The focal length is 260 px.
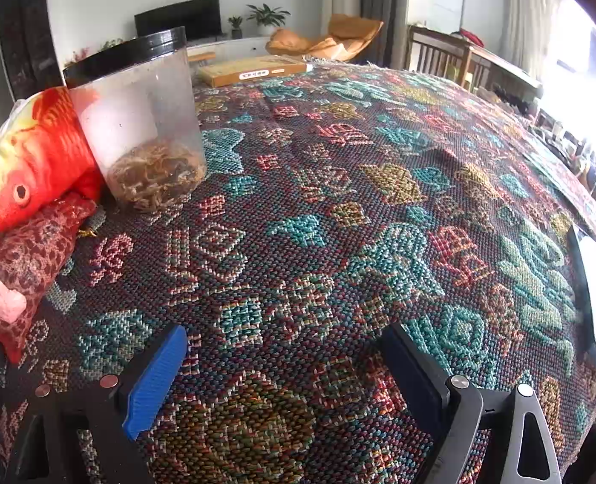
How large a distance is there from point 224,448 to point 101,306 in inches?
4.12

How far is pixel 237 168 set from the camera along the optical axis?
20.1 centimetres

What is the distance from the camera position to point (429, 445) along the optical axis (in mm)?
79

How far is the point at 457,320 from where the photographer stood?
120 mm

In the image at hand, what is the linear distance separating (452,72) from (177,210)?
2.305m

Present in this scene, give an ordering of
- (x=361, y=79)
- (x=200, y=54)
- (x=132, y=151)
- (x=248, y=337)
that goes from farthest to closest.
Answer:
(x=200, y=54) → (x=361, y=79) → (x=132, y=151) → (x=248, y=337)

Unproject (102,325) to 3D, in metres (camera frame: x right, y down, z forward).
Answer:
(-0.107, 0.045, 0.111)

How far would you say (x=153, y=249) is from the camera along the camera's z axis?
0.147 m

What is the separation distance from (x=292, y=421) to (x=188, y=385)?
48mm

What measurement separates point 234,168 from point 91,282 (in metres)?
0.137

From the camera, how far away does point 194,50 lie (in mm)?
1921

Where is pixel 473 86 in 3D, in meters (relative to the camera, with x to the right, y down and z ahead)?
(1.462, -1.287, 1.516)

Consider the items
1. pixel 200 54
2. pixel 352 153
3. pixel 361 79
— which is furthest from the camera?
pixel 200 54

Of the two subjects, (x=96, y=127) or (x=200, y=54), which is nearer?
(x=96, y=127)

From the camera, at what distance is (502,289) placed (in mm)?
131

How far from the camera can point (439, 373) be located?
0.236 ft

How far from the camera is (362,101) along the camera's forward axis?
12.83 inches

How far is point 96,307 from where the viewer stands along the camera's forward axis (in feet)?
0.386

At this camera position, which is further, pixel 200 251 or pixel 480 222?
pixel 480 222

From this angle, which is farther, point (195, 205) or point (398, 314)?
point (195, 205)

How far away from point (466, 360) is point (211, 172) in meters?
0.215

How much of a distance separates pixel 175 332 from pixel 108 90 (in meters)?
0.134

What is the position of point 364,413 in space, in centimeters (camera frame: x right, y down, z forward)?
(2.9, 7.1, 9.0)
